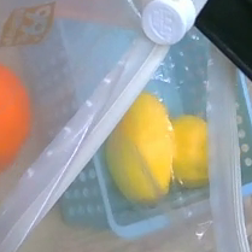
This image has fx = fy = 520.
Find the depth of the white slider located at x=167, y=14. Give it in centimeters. 17 cm.
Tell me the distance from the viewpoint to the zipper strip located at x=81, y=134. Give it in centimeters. 16 cm.
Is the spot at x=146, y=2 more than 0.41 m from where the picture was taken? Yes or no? No.
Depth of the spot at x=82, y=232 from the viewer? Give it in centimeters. 49 cm.
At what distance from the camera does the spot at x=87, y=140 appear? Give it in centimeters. 16 cm.
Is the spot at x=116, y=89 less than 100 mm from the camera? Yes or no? No.
